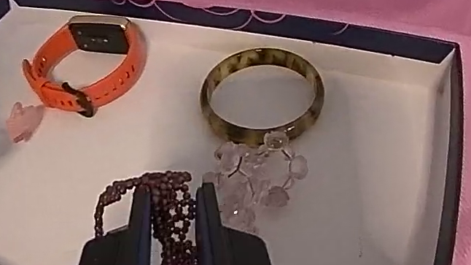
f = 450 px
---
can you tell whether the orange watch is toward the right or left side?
left
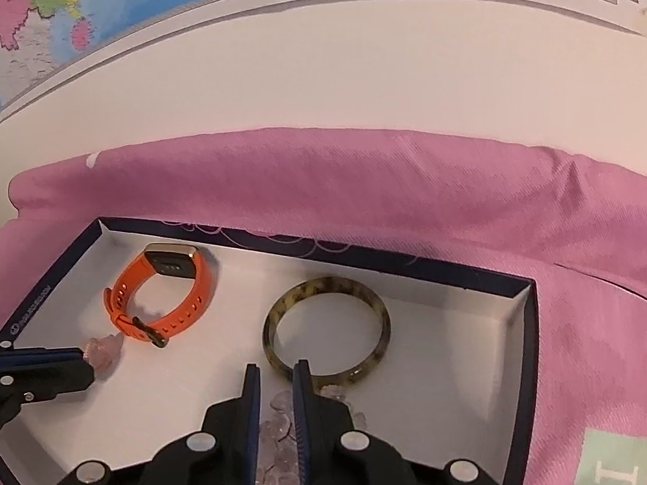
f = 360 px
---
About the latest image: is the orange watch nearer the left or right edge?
left
